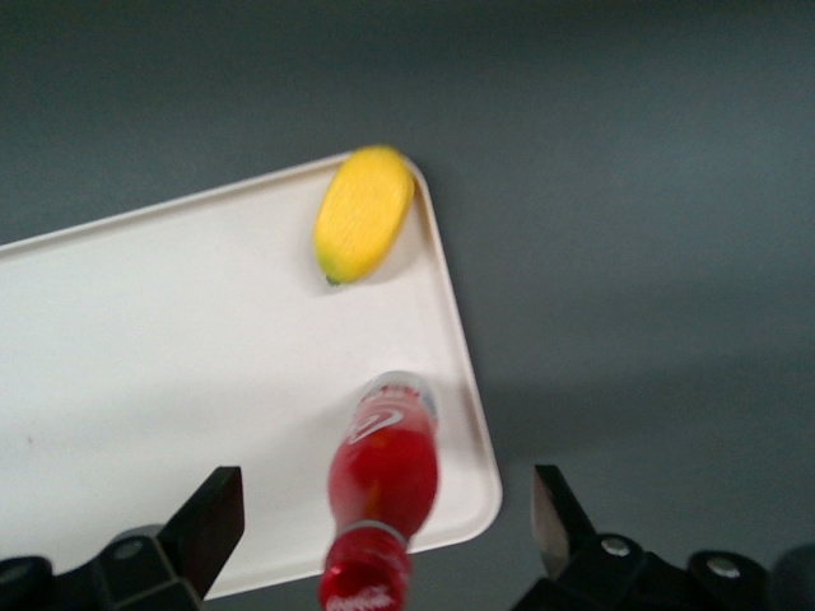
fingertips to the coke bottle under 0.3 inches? no
